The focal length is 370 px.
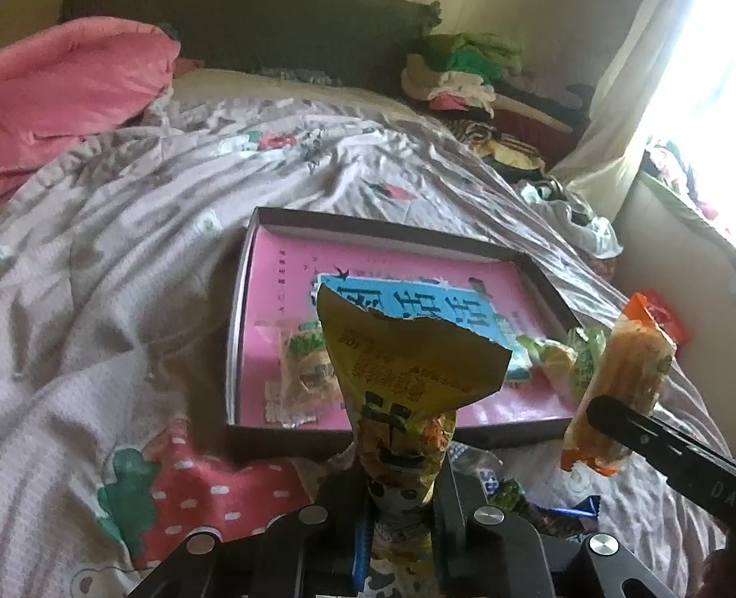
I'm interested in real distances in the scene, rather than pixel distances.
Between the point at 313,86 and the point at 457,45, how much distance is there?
2.313 ft

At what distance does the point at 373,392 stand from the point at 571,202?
1657mm

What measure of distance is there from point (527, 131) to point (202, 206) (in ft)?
5.676

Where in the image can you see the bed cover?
[83, 274]

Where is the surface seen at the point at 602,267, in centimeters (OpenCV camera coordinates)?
(96.4, -16.1, 131.8)

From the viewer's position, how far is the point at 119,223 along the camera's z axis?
10.74 inches

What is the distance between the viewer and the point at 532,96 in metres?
1.551

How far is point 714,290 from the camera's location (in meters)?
1.043

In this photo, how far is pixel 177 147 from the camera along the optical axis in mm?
436

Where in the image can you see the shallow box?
(236,322)

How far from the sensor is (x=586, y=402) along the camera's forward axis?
6.97 inches

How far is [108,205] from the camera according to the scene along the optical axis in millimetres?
305

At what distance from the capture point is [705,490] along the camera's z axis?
8.4cm

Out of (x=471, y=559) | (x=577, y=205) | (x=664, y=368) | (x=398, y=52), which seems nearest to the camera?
(x=471, y=559)

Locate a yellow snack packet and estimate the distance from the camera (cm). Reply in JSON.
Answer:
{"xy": [407, 394], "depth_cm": 6.8}

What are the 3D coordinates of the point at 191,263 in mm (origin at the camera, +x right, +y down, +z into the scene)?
(-138, -31, 267)

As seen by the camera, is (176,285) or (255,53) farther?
(255,53)

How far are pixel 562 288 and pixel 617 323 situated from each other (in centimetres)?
27.3

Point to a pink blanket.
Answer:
[35, 99]

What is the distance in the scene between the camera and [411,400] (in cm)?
6.8

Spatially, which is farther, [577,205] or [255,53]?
[255,53]
